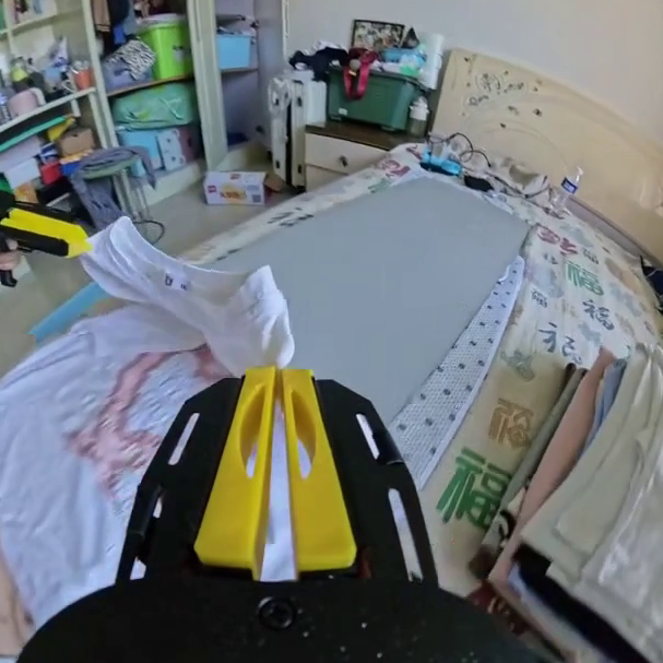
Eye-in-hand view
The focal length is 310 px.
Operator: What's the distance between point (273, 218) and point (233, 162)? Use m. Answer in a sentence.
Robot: In the real scene, point (273, 218) and point (233, 162) are separated by 2.95 m, point to point.
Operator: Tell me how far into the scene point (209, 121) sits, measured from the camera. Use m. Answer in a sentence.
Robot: The estimated depth of point (209, 121) from the camera is 2.83 m.
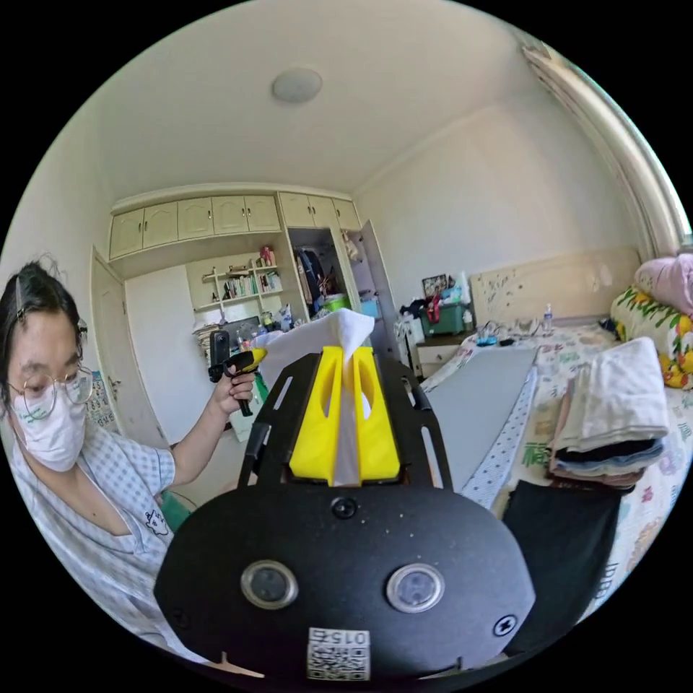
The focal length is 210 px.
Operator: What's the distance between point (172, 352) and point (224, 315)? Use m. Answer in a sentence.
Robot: In the real scene, point (172, 352) and point (224, 315) are separated by 1.28 m, point to point.
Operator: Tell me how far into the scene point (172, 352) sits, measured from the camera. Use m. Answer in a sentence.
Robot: The estimated depth of point (172, 352) from the camera is 3.10 m.
